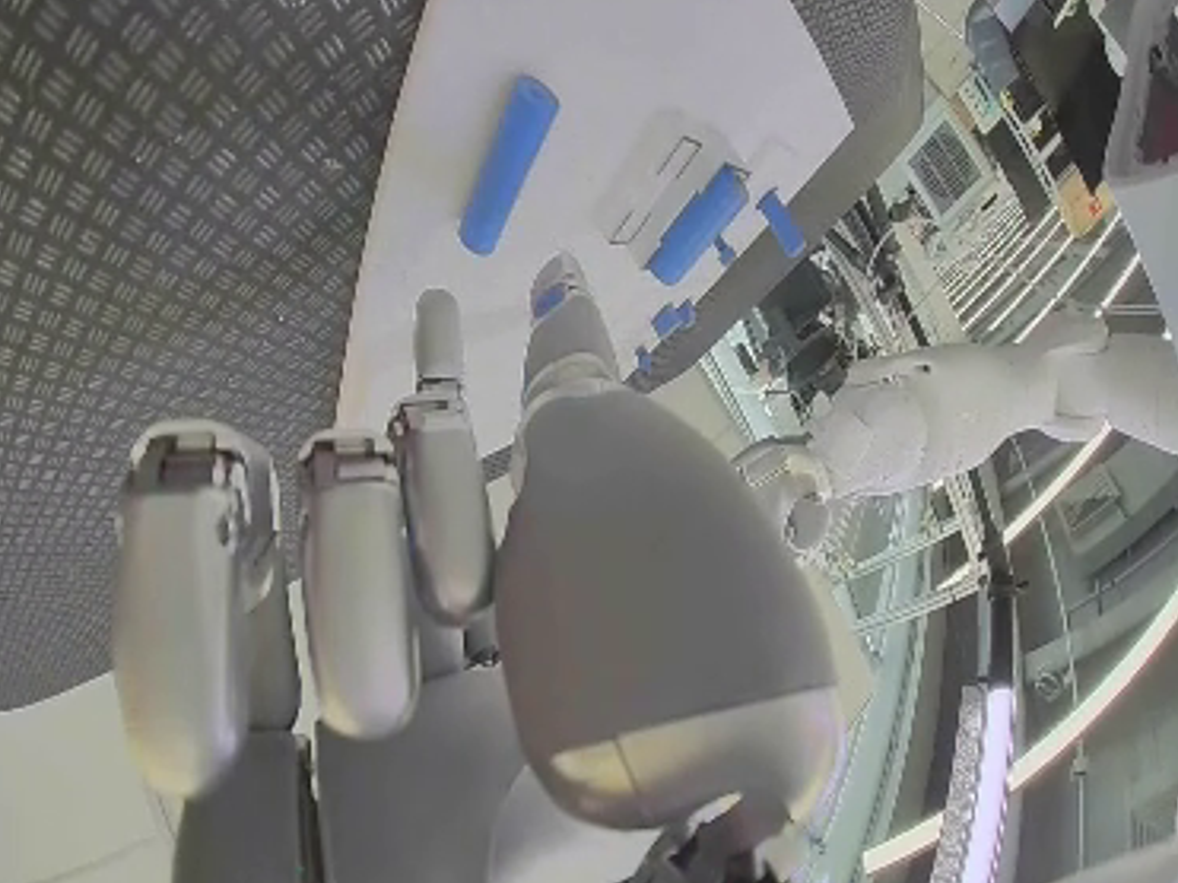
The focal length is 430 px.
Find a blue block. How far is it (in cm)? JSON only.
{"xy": [531, 109], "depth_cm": 11.0}
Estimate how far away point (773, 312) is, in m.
1.716
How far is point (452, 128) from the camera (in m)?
0.117
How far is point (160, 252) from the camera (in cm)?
8.9
